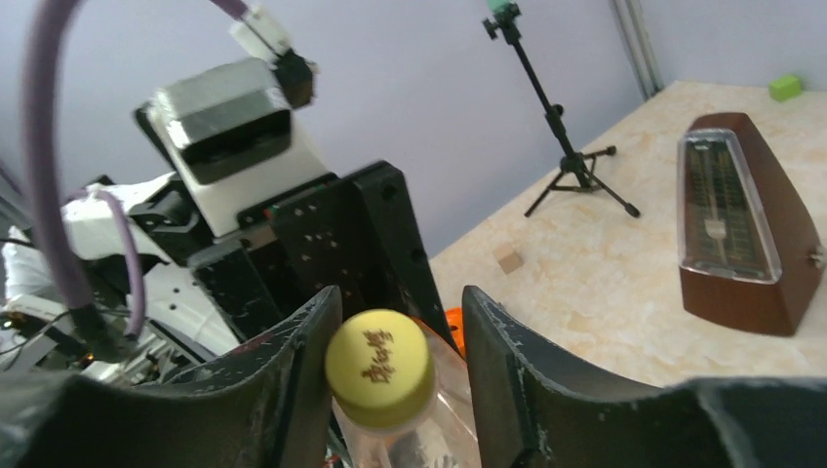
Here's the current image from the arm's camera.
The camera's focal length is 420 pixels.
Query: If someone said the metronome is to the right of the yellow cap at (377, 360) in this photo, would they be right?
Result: Yes
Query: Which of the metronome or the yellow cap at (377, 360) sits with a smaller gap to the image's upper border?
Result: The metronome
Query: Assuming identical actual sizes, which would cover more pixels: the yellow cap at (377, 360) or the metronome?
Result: The yellow cap
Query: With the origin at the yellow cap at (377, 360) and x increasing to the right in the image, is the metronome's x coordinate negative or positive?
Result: Positive
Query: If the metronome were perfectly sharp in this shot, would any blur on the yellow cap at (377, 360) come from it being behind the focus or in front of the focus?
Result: In front of the focus
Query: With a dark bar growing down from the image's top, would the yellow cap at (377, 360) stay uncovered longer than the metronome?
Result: Yes
